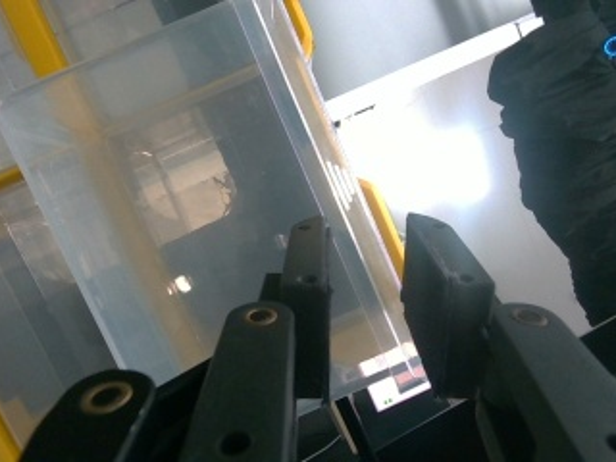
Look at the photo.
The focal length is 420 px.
Along the depth axis, the spot at (397, 79) lies beyond the spot at (584, 208) by fifty centimetres.
Of the spot at (437, 422) and the spot at (424, 112), the one in front from the camera's view is the spot at (437, 422).
The spot at (503, 68) appears at a camera distance of one hundred forty-eight centimetres.
The spot at (378, 128) has a depth from the camera of two hundred three centimetres.
Relative to the camera, the spot at (528, 206) sits at a depth of one hundred sixty-two centimetres.
